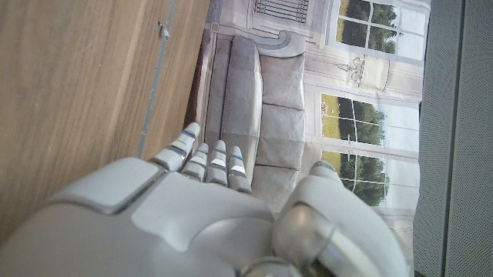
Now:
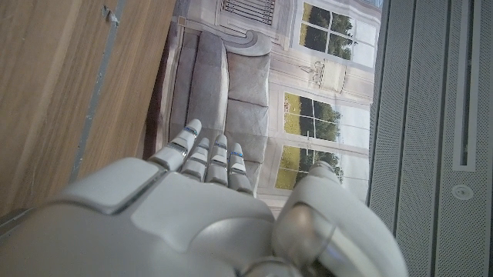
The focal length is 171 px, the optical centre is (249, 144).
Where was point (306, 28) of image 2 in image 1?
[344, 22]
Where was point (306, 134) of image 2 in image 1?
[347, 137]
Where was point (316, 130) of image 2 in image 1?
[357, 133]
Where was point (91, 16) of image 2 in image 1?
[148, 33]
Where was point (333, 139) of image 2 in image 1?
[378, 143]
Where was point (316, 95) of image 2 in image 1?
[356, 95]
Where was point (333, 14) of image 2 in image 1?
[373, 4]
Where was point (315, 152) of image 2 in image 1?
[357, 158]
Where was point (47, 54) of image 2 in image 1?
[116, 76]
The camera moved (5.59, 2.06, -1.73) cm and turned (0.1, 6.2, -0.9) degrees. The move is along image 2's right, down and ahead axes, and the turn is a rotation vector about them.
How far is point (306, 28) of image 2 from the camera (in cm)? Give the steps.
In image 1: (344, 22)
Lens distortion: small, but non-square pixels can throw off triangulation
Estimated depth ≈ 68.1 cm
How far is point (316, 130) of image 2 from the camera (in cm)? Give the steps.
In image 1: (357, 133)
Lens distortion: small
With the camera's turn undone = (357, 133) rotated by (-0.1, -6.2, 0.9) degrees = (333, 135)
Shift in x = 333 − 316 = 17 px
Pixels from centre = 333 − 249 = 84 px
Depth = (focal length × move right − pixels from centre × move ahead) / shift = (171 × 5.59 − 84 × (-1.73)) / 17 = (955.89 − (-145.32)) / 17 = 1101.21 / 17 = 64.8 cm
